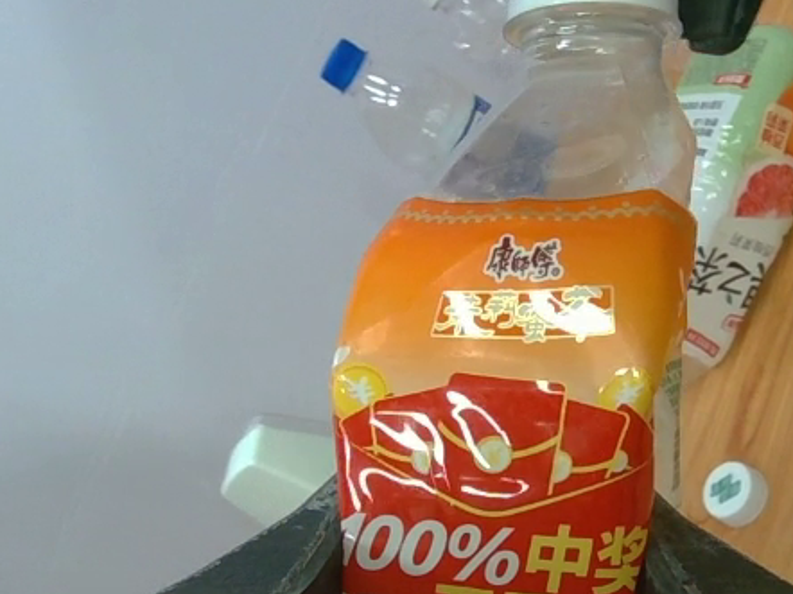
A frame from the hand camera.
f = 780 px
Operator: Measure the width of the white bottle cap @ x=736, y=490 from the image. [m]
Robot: Maybe 0.030 meters.
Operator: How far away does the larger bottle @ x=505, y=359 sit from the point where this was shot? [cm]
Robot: It's roughly 9.8 centimeters from the lens.
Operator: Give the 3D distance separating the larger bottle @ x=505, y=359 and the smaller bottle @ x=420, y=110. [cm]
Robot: Just about 46.1 centimeters.
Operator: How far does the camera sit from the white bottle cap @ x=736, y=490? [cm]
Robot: Close to 37.2 centimeters.
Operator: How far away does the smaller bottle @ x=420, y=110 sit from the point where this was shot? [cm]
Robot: Close to 52.1 centimeters.
